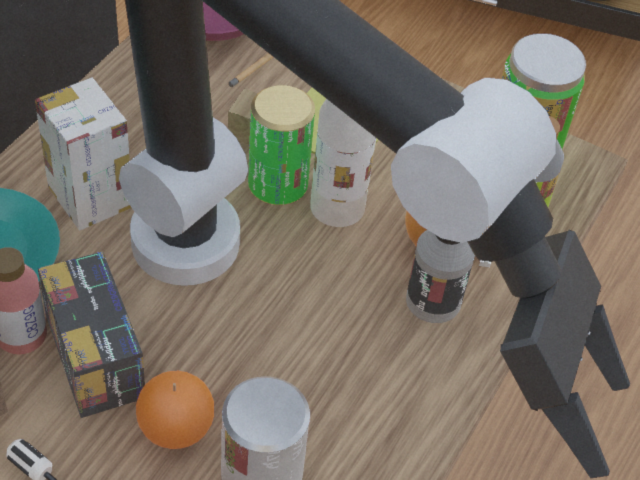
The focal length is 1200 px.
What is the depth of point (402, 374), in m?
1.171
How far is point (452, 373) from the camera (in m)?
1.176
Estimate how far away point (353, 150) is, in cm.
119.5
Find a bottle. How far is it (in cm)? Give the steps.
Pixel: (340, 168)
Edge pixels: (314, 161), (371, 167)
Apparent size = sqrt((371 - 314)**2 + (167 - 161)**2) = 57 px
Actual size ~ 6.0 cm
Distance from the camera = focal length * actual size / apparent size = 1200 * 6.0 / 57 = 126.3 cm
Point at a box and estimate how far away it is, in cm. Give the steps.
Pixel: (92, 333)
Edge pixels: (69, 260), (118, 406)
Apparent size = sqrt((118 - 69)**2 + (406 - 260)**2) = 154 px
Actual size ~ 14.5 cm
Distance from the camera = focal length * actual size / apparent size = 1200 * 14.5 / 154 = 113.0 cm
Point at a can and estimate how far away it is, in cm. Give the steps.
Pixel: (264, 431)
Edge pixels: (222, 428), (308, 428)
Apparent size = 308 - 222 = 86 px
Actual size ~ 7.2 cm
Distance from the camera = focal length * actual size / apparent size = 1200 * 7.2 / 86 = 100.5 cm
